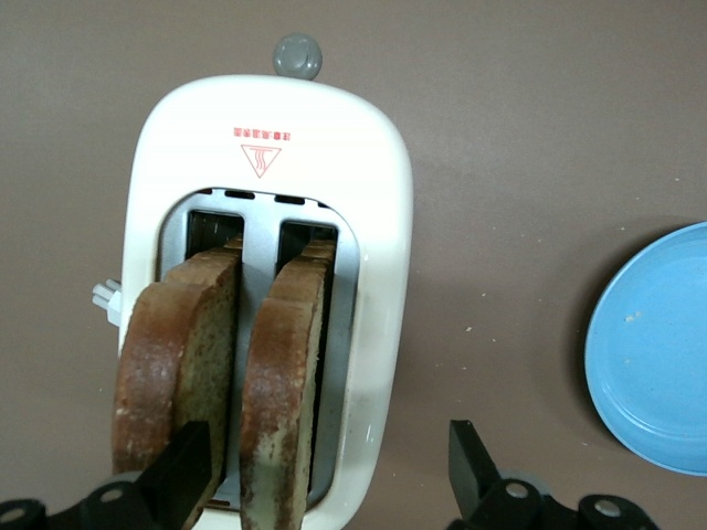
Work out how far pixel <636, 417> is from the camera's viewpoint. Round it.
=> ~34 cm.
Work out how far pixel <584, 223> is from the camera's viewpoint. Round it.
=> ~33 cm.
Work out how far pixel <157, 445> is from the camera's viewpoint. Round it.
=> ~13 cm.
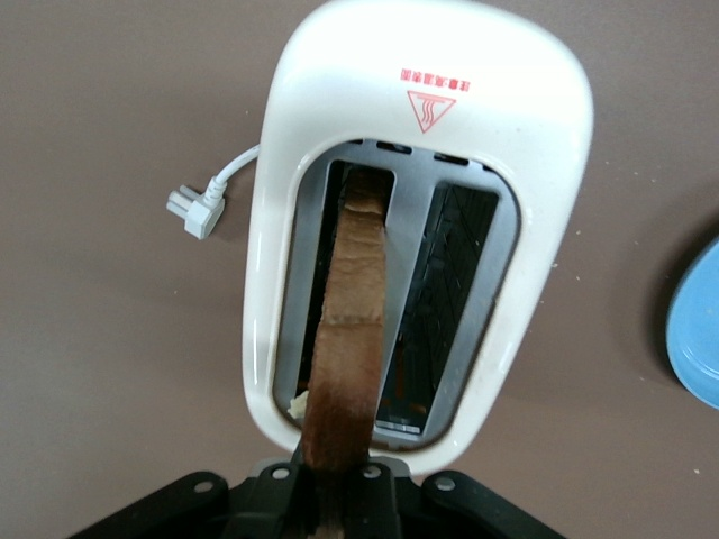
Work out how far pixel <229, 165> is from the camera's viewpoint. Round it.
=> ~32 cm.
Work out how far pixel <636, 65> is from the camera's viewpoint. Round it.
=> ~28 cm.
Work out how far pixel <106, 346> is from the camera's viewpoint. Round it.
=> ~41 cm.
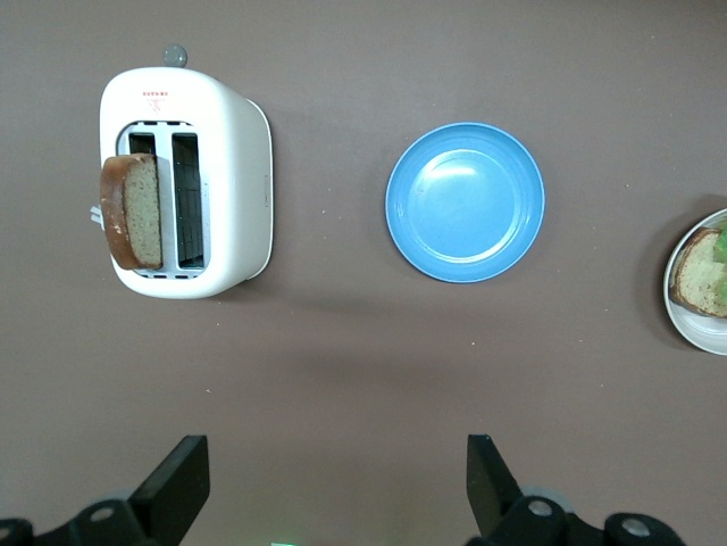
Work out how far pixel <392, 198> is from the camera's viewpoint. Round it.
=> ~55 cm.
Work out how far pixel <235, 176> is from the camera's viewpoint. Round it.
=> ~43 cm.
Work out how far pixel <258, 390> is from the camera's viewpoint. Round it.
=> ~62 cm.
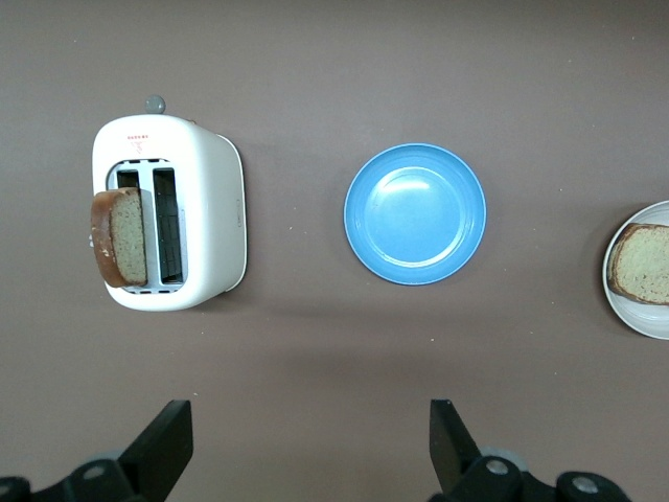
Work out how far pixel <256, 221> is from the camera's viewpoint. Round it.
=> ~60 cm.
Work out how far pixel <617, 46> is from the camera's viewpoint. Round it.
=> ~55 cm.
Work out how far pixel <248, 165> is from the camera's viewpoint. Round it.
=> ~59 cm.
